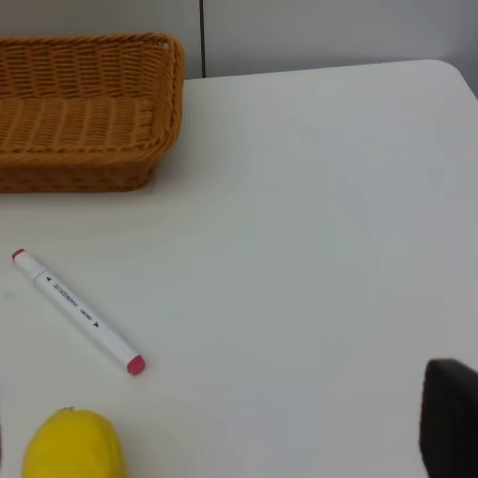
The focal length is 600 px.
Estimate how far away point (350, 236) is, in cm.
49.1
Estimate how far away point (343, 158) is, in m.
0.555
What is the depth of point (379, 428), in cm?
38.5
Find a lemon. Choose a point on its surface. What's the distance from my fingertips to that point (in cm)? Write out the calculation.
Where the fingertips would meet: at (211, 397), depth ~ 12.0 cm
Lemon: at (72, 449), depth ~ 33.4 cm
Ahead = object depth - fingertip depth = 33.4 - 12.0 = 21.4 cm
Right of the fingertips ~ -6.9 cm
Down from the fingertips ~ 8.3 cm
Distance = sqrt(ahead**2 + right**2 + down**2) = sqrt(21.4**2 + (-6.9)**2 + 8.3**2) = 24.0 cm
